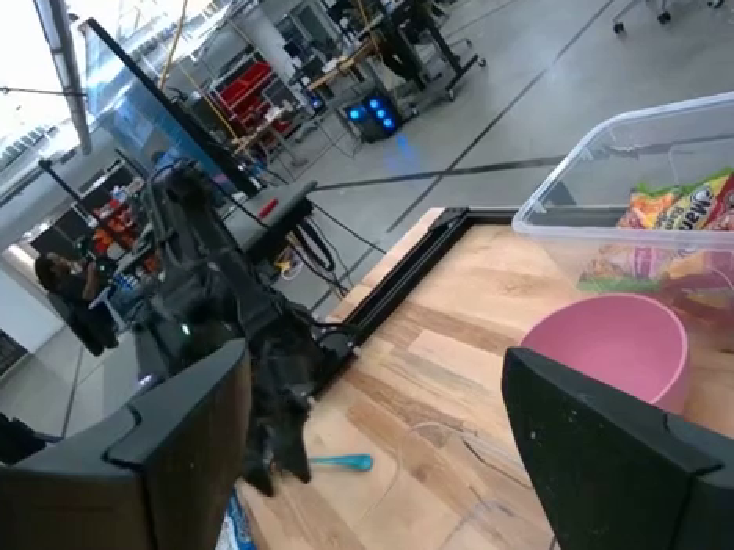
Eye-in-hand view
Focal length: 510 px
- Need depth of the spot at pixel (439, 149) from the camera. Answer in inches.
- Somewhere near 163.4 inches.
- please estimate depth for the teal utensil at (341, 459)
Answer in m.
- 0.654 meters from the camera.
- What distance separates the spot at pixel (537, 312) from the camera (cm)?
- I'd say 65.1 centimeters.
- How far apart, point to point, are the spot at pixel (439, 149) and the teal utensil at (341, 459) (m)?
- That's roughly 3.760 meters.
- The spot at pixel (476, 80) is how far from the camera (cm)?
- Depth: 493.2 centimeters.
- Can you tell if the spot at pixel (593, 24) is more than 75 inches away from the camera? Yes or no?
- Yes.
